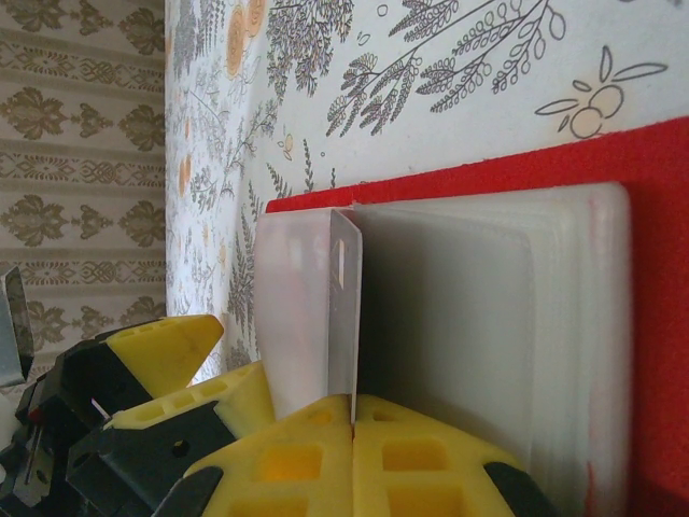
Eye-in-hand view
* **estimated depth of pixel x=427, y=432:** 7.3 cm
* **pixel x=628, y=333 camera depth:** 5.8 cm
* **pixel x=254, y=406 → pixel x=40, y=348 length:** 55.7 cm
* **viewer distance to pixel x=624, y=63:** 6.1 cm
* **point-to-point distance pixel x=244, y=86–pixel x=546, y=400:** 22.1 cm
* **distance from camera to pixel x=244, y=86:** 23.1 cm
